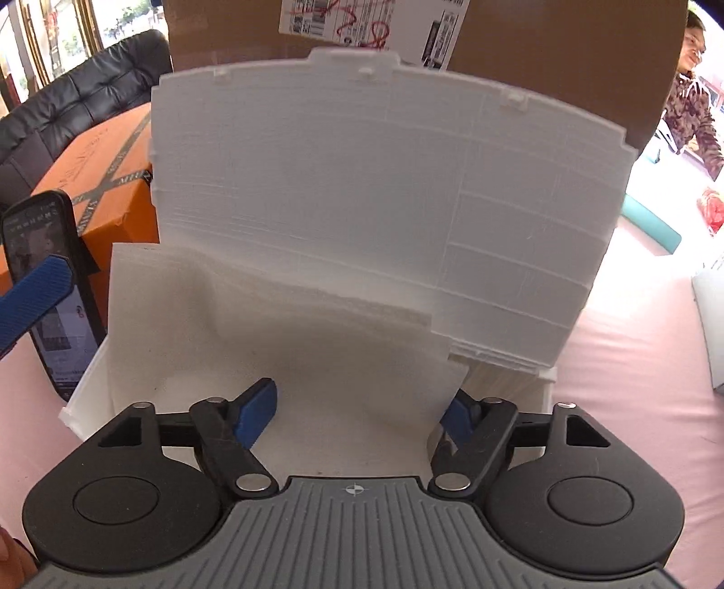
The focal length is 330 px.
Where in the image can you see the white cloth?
(289,344)

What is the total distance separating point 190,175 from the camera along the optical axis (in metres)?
0.140

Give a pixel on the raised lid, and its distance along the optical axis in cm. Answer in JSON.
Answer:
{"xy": [384, 190], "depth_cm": 11.7}

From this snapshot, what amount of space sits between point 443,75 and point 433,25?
0.400 feet

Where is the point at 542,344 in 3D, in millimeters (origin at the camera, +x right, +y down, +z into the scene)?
(79, 17, 124)

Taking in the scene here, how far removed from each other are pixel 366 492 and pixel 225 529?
0.026 m

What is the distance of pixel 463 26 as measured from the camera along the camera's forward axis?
14.7 cm

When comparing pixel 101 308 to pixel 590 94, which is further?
pixel 101 308

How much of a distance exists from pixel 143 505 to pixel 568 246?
5.54 inches

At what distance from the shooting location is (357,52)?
93 millimetres

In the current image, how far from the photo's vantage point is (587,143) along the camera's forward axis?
83 millimetres

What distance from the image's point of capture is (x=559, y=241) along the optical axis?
103mm

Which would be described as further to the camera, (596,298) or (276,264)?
(596,298)

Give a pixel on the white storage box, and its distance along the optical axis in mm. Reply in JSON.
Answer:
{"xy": [550, 376], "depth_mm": 126}

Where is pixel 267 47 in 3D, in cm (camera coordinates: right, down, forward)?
(-6.7, -20.3, 20.6)

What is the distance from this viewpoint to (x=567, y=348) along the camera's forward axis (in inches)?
9.24

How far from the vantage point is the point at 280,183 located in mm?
129

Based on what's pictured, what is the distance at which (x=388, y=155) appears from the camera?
0.110 metres

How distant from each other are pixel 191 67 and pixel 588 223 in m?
0.341

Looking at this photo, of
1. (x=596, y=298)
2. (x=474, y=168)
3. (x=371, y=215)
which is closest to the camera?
(x=474, y=168)
